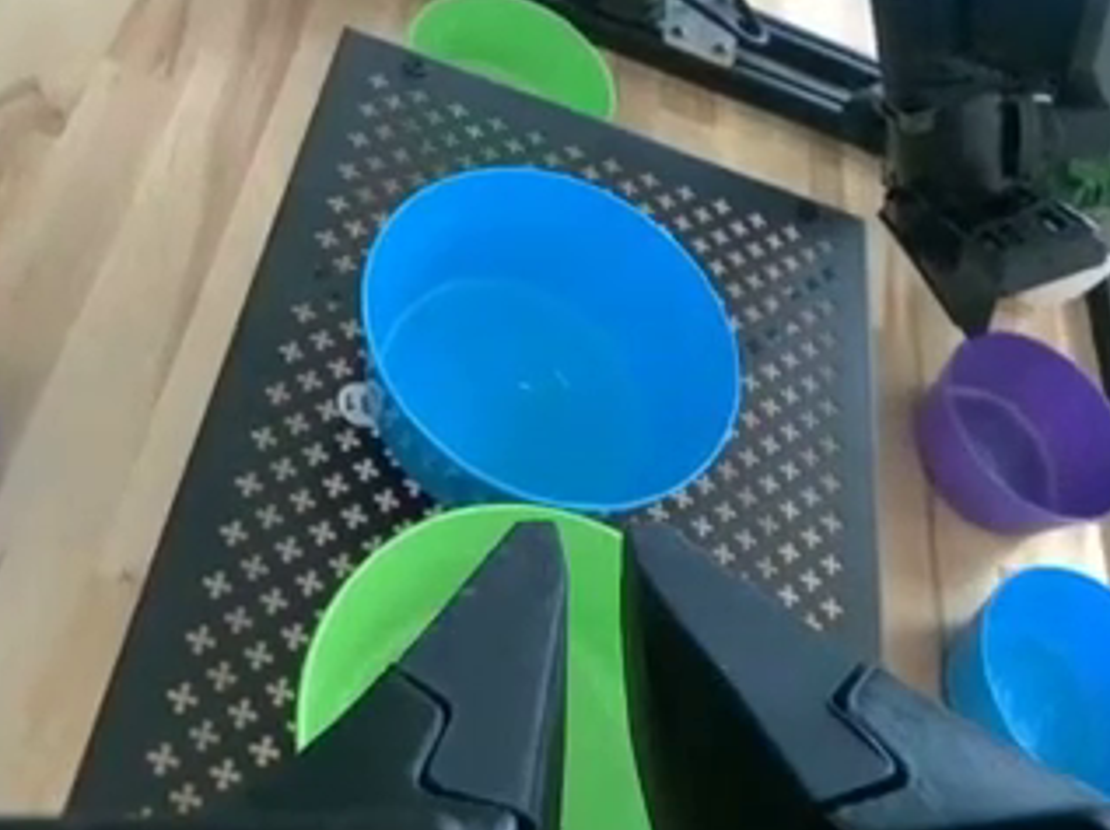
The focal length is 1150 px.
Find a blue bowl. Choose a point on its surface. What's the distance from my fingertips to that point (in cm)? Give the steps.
Where the fingertips would meet: at (622, 586), depth ≈ 10.9 cm
Blue bowl: at (540, 309), depth ≈ 37.2 cm
Forward = object depth − fingertip depth = 37.2 − 10.9 = 26.3 cm
Right of the fingertips ≈ -0.1 cm
Down from the fingertips ≈ -4.5 cm
Total distance = √(forward² + right² + down²) = √(26.3² + (-0.1)² + (-4.5)²) = 26.7 cm
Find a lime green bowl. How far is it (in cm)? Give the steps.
Position in the image: (495, 33)
Edges: (425, 9), (612, 77)
Apparent size = √((612 − 425)² + (77 − 9)²) = 199 px
Physical size ≈ 11.2 cm
Depth = focal length × physical size / apparent size = 1150 × 11.2 / 199 = 64.7 cm
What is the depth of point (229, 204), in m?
0.566
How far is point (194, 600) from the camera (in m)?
0.307
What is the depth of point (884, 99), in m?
0.556
